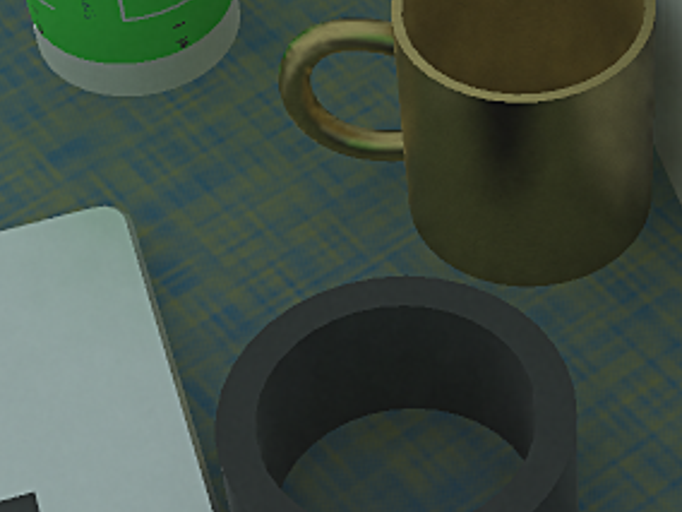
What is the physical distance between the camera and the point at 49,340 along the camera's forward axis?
756 millimetres

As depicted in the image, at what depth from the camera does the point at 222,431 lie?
68.4 cm

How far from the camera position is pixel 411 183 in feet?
2.535

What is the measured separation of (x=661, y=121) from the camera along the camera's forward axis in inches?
30.90

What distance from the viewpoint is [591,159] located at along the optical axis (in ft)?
2.401

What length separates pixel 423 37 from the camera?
2.518ft
